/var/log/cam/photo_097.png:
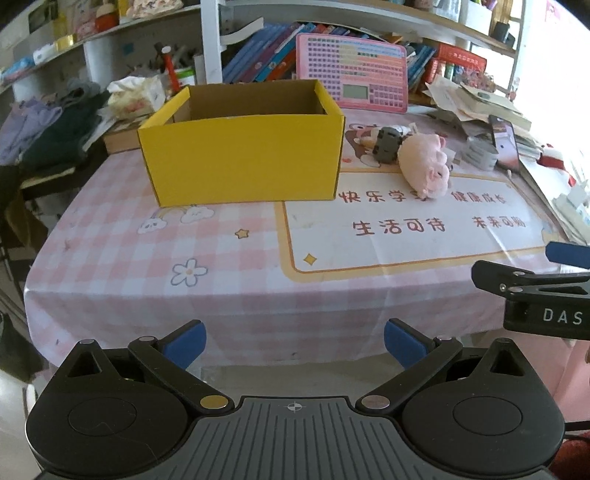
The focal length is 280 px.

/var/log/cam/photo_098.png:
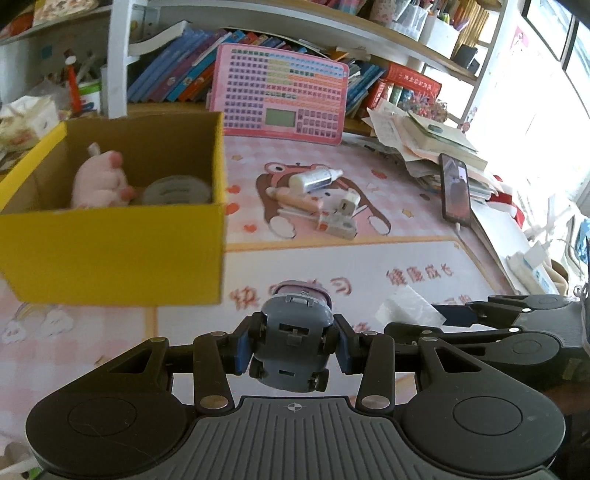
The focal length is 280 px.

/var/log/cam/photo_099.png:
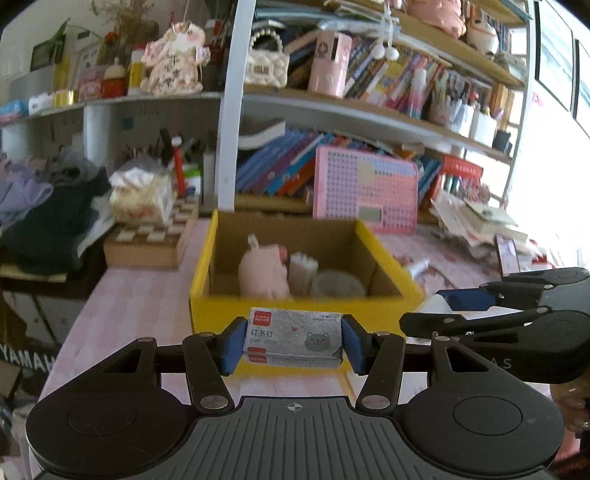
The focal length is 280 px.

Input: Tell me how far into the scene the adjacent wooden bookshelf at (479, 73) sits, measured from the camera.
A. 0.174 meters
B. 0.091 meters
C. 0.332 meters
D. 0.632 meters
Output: D
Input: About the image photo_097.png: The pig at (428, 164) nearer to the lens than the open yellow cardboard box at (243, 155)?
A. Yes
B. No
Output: B
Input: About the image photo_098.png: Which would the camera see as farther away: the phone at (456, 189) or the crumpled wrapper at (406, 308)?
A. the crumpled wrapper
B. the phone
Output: B
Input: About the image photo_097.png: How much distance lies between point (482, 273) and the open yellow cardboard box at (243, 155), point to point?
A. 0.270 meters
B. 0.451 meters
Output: A
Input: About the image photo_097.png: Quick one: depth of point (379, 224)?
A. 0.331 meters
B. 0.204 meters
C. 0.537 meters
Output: A
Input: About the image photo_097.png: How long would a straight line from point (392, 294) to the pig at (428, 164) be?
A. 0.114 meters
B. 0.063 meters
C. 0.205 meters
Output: C
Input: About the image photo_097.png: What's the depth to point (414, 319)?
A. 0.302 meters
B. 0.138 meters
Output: A
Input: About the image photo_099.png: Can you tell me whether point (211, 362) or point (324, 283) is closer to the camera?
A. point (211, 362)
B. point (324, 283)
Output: A
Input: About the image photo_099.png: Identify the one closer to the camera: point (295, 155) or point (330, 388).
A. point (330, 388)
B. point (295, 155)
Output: A
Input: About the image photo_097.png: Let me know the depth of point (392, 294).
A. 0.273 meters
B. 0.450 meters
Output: A
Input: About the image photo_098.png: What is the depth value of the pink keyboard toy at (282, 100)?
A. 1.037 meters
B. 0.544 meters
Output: B
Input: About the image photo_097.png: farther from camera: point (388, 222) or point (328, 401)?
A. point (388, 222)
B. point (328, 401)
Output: A
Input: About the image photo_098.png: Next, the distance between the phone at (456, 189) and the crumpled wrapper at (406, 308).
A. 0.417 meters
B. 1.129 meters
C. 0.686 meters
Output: A
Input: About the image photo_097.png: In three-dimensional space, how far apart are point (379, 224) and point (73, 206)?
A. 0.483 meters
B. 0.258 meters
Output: A
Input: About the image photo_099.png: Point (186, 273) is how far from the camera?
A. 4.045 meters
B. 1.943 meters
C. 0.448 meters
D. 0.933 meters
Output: C
